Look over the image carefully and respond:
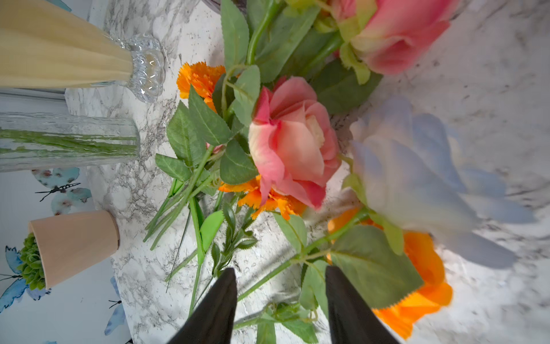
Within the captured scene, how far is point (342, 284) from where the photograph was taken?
0.265 feet

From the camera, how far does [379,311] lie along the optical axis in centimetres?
11.2

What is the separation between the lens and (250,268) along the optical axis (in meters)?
0.235

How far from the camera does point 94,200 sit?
0.540 meters

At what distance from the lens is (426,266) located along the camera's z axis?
0.109m

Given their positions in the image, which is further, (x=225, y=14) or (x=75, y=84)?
(x=75, y=84)

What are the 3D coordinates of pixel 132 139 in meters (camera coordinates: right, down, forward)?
(-0.254, -0.051, 0.337)

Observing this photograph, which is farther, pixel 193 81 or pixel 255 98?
pixel 193 81

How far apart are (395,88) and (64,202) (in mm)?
824

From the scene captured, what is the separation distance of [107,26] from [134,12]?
109 millimetres

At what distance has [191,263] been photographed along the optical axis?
1.011ft

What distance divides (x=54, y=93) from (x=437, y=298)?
35.90 inches

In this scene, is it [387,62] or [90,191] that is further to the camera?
[90,191]

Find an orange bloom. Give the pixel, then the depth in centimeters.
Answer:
(425, 268), 10.8 centimeters

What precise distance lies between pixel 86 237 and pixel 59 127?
0.843ft

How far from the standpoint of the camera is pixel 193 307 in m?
0.320

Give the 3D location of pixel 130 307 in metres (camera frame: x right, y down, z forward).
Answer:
(-0.377, 0.329, 0.496)

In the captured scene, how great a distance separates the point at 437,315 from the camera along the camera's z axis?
0.450 ft
